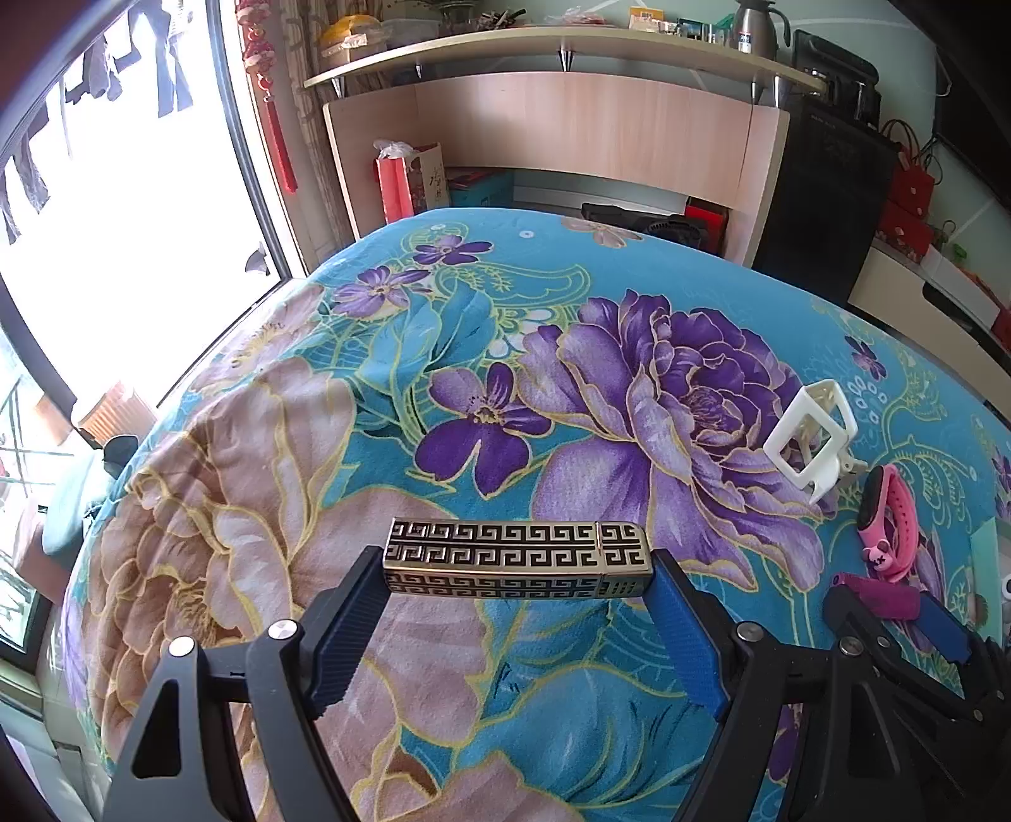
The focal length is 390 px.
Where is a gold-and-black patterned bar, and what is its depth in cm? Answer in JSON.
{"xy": [436, 558], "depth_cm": 10.5}
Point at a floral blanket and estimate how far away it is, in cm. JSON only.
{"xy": [482, 363], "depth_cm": 20.5}
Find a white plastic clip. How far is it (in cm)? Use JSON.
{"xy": [809, 415], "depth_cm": 14.2}
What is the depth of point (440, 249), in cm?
29.7
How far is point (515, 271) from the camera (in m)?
0.27
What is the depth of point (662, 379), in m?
0.20
